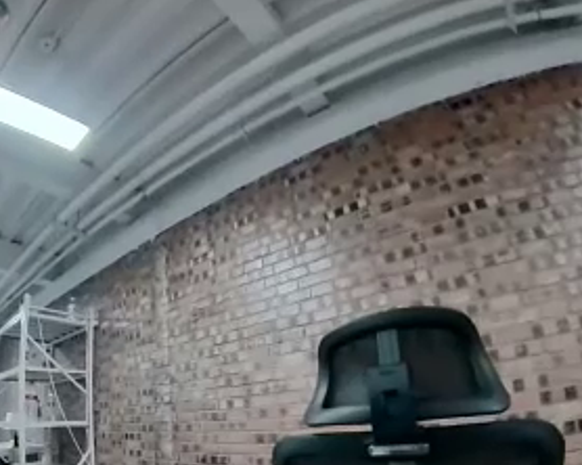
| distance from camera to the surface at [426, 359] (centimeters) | 48 |
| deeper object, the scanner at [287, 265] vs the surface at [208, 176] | no scanner in view |
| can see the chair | yep |
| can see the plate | nope |
